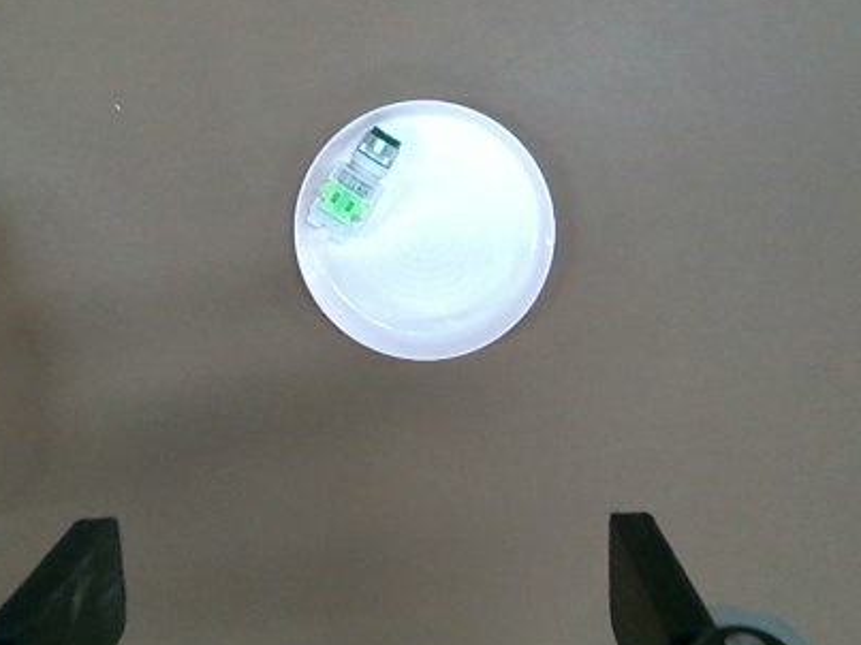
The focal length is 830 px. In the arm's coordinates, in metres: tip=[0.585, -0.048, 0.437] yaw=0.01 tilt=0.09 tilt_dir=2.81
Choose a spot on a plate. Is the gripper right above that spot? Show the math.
Plate: at (443, 270)
Going straight down, the gripper lands at: (455, 260)
Gap right in the picture: about -0.008 m
Gap up in the picture: about -0.007 m
Picture right, in the arm's axes = (cos(yaw), sin(yaw)) = (cos(0.01), sin(0.01)) = (1.000, 0.010)
Picture up, in the arm's axes = (-sin(yaw), cos(yaw)) = (-0.010, 1.000)
Move = gap right * picture right + gap up * picture up = -0.008 * (1.000, 0.010) + (-0.007) * (-0.010, 1.000) = (-0.008, -0.007) m
New position = tip + move = (0.585, -0.048) + (-0.008, -0.007) = (0.577, -0.055) m
Distance to move = sqrt((-0.008)^2 + (-0.007)^2) = 0.011 m
Lined up (within 0.02 m)? 0.011 < 0.02, so yes
